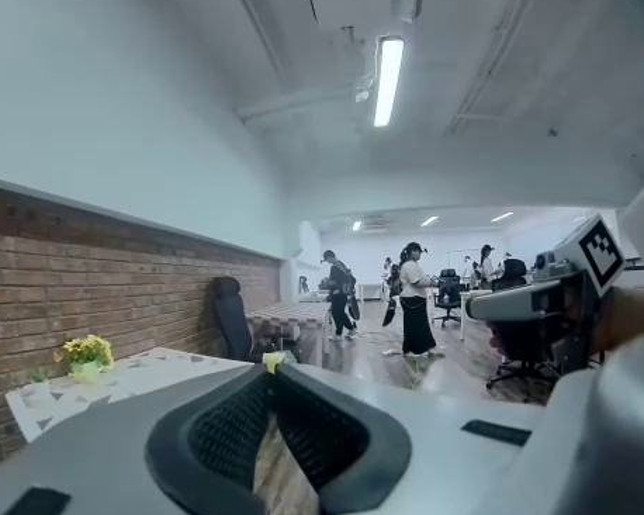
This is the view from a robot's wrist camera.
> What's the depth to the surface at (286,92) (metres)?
about 1.921 metres
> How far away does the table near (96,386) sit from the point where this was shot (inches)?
about 15.2 inches
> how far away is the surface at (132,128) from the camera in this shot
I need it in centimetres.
about 61.9 centimetres
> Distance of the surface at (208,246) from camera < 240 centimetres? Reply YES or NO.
YES
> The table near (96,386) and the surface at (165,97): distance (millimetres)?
about 1436 millimetres
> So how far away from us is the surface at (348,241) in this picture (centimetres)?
about 537.9 centimetres
